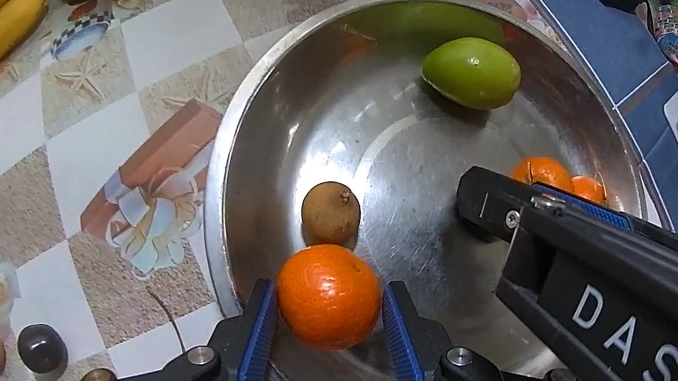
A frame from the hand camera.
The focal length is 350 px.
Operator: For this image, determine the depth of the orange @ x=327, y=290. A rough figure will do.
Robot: Looks like 11 cm.
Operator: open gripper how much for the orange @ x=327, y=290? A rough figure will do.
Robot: About 3 cm.
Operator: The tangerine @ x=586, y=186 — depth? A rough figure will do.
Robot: I'd estimate 15 cm.
